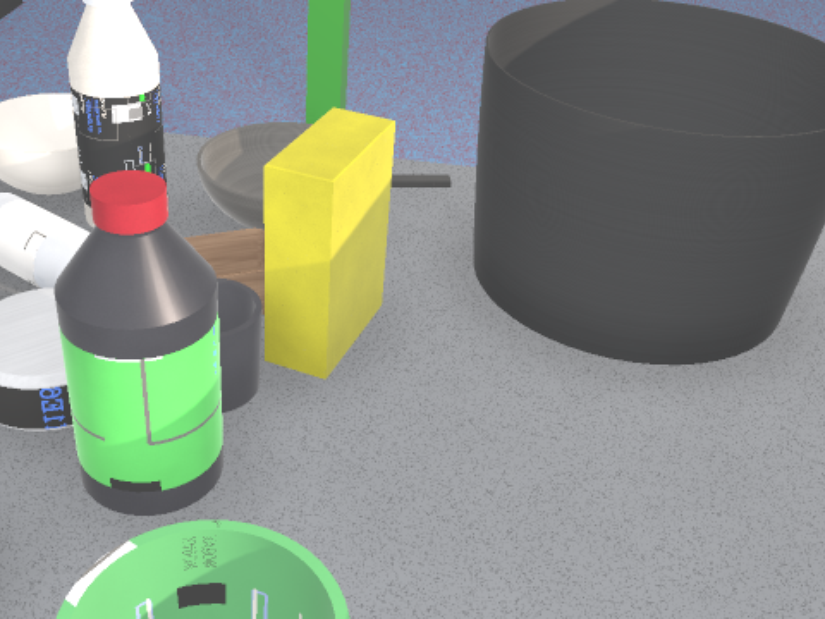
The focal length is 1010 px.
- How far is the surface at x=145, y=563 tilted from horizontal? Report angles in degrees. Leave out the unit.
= 90
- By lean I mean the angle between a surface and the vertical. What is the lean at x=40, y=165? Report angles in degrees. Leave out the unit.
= 6
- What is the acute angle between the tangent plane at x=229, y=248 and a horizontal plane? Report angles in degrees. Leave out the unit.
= 90
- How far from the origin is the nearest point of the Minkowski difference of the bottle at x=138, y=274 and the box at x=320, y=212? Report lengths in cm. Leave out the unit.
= 6.3
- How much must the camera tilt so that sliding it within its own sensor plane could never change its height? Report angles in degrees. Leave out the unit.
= 56
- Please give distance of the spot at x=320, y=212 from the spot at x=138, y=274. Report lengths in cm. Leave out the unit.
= 11.8
